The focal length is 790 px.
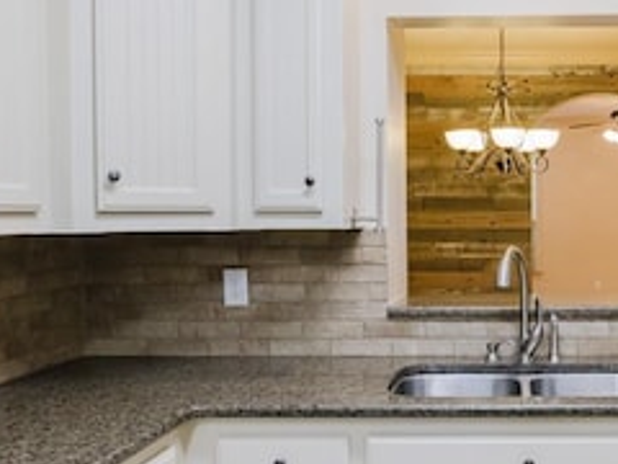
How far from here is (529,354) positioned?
2444 millimetres

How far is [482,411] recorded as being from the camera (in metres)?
1.94

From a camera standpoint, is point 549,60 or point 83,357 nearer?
point 83,357

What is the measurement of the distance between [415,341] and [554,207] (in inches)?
117

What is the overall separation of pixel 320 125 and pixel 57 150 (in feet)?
2.19

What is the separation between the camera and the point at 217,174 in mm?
2334

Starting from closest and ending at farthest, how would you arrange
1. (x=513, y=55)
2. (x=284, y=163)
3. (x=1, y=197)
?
(x=1, y=197)
(x=284, y=163)
(x=513, y=55)

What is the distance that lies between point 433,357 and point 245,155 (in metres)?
0.88

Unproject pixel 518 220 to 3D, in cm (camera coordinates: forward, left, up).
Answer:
(511, -140, 8)

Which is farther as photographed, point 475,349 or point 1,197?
point 475,349

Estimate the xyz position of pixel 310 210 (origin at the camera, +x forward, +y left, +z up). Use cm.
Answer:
(236, -2, 6)

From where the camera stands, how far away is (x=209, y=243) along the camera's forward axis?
9.10 feet

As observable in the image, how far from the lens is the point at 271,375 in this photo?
96.5 inches

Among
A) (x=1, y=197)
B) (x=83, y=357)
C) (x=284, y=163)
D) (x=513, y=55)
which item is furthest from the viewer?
(x=513, y=55)

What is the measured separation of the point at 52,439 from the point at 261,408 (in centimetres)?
47

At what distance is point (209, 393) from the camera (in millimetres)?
2234

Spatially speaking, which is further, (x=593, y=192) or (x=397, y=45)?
(x=593, y=192)

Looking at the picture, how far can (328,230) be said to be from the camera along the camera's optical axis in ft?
8.49

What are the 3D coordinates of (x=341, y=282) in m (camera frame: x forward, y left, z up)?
(2.67, -0.12, -0.17)

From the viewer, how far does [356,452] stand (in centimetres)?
204

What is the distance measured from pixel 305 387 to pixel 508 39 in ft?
9.98

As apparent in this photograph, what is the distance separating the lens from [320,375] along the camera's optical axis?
2417 millimetres

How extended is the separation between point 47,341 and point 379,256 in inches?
41.4
